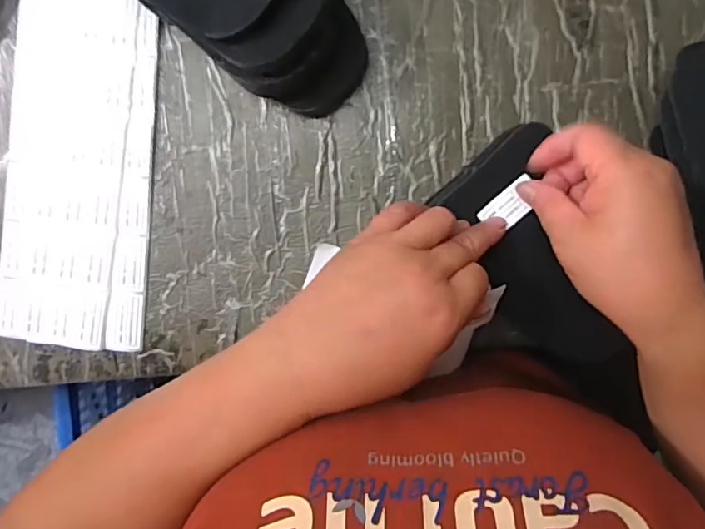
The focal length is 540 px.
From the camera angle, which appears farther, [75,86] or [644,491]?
[75,86]

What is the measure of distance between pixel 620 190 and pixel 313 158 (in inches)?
8.41

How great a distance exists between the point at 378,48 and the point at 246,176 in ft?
0.436

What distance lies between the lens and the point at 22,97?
15.72 inches

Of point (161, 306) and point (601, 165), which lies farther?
point (161, 306)

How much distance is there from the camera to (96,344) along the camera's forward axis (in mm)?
408

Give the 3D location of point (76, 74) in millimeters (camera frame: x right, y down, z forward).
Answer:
(-195, -135, 396)

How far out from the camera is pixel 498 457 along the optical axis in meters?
0.261

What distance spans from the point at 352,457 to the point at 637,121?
12.26 inches

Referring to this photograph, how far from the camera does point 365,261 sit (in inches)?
11.26

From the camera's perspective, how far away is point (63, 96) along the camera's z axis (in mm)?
398

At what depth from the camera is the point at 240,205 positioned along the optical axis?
15.91 inches

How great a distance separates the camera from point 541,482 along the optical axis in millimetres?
248

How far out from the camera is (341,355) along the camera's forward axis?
0.271 m

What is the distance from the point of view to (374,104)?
395 mm

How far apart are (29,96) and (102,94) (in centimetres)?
5.2

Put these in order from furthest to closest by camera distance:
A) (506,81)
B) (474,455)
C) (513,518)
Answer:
1. (506,81)
2. (474,455)
3. (513,518)

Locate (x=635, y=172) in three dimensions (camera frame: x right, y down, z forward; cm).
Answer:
(14.4, -4.7, 26.9)

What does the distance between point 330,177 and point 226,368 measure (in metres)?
0.167

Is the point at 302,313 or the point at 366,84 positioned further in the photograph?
the point at 366,84

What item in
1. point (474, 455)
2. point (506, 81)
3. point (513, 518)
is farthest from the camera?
point (506, 81)

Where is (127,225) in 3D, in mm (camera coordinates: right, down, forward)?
(-163, -28, 404)

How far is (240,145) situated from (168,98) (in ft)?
0.199
